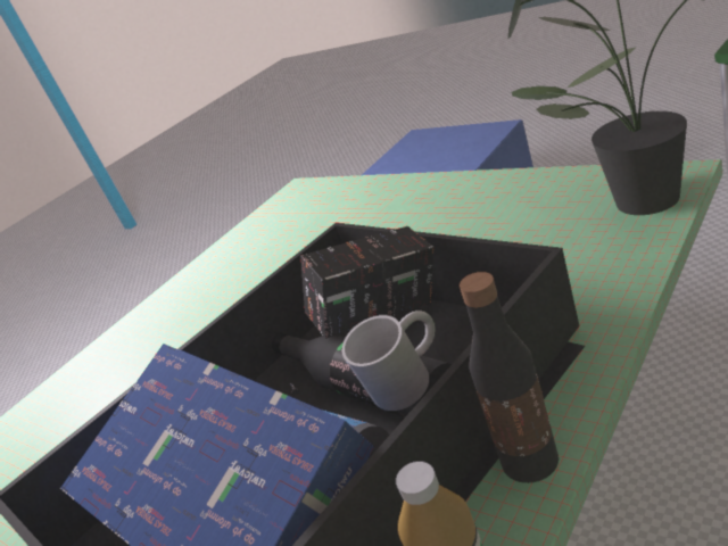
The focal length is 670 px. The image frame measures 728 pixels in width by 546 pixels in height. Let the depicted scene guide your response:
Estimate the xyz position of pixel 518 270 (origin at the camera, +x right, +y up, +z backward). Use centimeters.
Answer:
(19.7, 0.4, -85.7)

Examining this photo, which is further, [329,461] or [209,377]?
[209,377]

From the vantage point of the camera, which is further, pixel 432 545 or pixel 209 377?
pixel 209 377

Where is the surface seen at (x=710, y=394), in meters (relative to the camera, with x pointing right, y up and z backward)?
(0.773, -0.270, -1.497)

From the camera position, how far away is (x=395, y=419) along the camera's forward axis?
2.693ft

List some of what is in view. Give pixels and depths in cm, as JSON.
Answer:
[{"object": "bottle", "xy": [507, 387], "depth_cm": 61.7}, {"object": "mug", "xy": [397, 367], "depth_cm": 69.9}, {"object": "box", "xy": [213, 460], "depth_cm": 65.6}]

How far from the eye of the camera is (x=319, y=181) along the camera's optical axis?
1.606m

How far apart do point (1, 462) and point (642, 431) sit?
1251 mm

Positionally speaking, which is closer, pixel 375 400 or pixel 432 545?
pixel 432 545

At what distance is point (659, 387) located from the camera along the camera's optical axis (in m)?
1.562

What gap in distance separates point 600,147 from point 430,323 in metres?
0.440

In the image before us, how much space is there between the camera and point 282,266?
1.006m

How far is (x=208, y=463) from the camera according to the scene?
25.81 inches

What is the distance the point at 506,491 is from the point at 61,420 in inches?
29.48

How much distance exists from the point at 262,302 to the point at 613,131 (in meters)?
0.589

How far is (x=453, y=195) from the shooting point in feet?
4.263

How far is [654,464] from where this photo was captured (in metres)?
1.393

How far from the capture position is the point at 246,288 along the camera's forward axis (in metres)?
1.259
